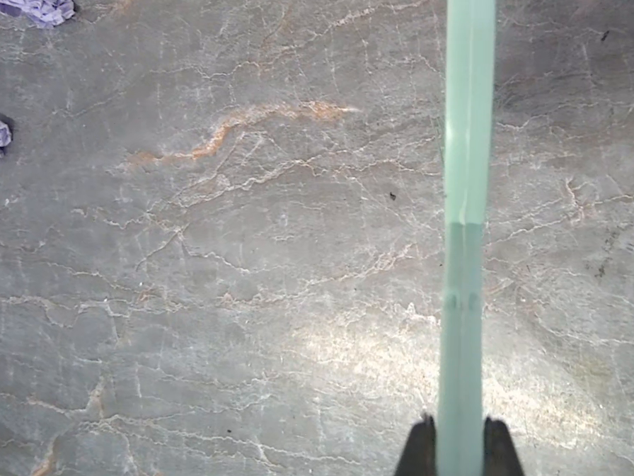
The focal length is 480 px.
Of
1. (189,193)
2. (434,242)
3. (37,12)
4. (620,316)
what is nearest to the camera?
(620,316)

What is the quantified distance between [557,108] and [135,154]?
28.3cm

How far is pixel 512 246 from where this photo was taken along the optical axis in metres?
0.244

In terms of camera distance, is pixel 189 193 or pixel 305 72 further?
pixel 189 193

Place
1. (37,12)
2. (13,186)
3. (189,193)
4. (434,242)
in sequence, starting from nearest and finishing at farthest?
(434,242)
(189,193)
(37,12)
(13,186)

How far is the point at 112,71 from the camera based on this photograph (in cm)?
37.2

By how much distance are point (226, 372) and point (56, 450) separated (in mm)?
167

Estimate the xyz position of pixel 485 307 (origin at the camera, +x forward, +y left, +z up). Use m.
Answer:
(0.256, -0.094, -0.036)

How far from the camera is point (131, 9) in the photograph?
357 millimetres

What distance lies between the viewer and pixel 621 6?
19.9 cm

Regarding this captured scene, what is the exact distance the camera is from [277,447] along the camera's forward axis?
0.340 metres

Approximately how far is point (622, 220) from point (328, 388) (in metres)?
0.198

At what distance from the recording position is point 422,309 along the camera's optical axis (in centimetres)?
27.6

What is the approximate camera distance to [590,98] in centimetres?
21.3

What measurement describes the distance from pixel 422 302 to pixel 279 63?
0.532 feet

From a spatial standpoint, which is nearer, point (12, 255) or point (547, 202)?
point (547, 202)

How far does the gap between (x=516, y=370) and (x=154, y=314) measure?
0.248 m

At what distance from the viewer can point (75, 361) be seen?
42.1 centimetres

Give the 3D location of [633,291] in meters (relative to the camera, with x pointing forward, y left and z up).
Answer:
(0.215, -0.160, -0.028)

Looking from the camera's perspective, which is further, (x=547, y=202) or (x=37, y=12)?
(x=37, y=12)

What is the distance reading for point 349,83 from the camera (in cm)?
28.1

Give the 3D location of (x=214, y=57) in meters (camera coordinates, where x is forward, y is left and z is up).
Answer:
(0.327, 0.062, 0.110)

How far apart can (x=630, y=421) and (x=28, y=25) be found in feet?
1.544
